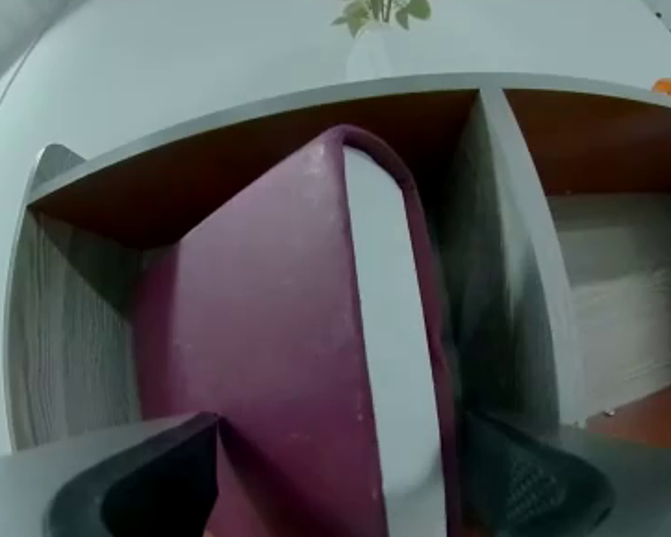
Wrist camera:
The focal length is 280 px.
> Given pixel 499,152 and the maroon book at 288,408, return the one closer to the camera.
the maroon book at 288,408
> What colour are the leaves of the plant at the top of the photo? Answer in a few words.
Pale green
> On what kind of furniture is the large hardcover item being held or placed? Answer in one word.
Shelf
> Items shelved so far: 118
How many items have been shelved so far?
So far, 118 items have been shelved.
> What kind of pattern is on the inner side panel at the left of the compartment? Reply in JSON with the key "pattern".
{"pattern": "wood grain"}
